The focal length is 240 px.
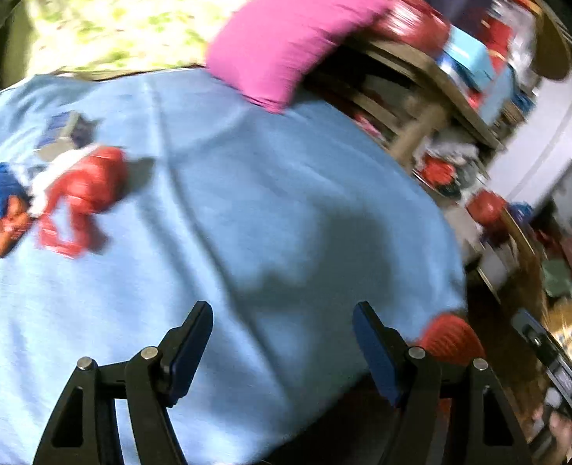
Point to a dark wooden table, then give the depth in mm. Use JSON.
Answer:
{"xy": [429, 124], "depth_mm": 547}

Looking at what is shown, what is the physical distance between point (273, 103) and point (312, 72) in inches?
24.43

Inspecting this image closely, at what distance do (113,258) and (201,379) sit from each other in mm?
127

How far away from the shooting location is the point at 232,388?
13.9cm

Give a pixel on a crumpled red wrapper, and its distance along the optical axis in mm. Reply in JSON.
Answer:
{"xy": [81, 193], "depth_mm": 157}

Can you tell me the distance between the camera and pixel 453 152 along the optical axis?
989 mm

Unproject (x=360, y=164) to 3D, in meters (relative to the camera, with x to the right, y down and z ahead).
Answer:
(0.132, -0.121, 0.398)

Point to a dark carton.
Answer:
(66, 131)

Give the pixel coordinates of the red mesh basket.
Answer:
(451, 336)

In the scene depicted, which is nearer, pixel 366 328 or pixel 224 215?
pixel 366 328

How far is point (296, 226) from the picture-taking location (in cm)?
25.6

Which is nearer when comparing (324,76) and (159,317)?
(159,317)

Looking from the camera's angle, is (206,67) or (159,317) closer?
(159,317)

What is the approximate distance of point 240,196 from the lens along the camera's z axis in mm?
257

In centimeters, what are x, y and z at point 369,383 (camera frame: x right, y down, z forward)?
(7.9, 13.9, 18.0)

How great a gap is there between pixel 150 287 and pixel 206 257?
56 mm

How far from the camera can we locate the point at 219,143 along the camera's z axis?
1.000 feet

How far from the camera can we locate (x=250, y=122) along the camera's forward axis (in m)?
0.365

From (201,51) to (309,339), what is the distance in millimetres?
885

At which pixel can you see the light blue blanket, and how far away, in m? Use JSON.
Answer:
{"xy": [266, 193], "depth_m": 0.273}

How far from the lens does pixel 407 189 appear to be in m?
0.400

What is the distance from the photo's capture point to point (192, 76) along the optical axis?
48.5cm
